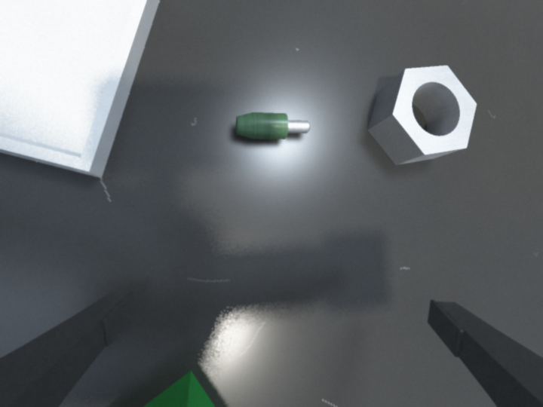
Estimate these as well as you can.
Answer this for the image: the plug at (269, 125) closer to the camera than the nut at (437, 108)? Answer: Yes.
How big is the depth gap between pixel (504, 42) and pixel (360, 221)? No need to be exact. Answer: It's 3 cm farther away.
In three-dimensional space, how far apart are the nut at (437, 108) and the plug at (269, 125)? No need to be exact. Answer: The distance is about 9 cm.
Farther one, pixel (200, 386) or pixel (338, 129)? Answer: Probably pixel (338, 129).
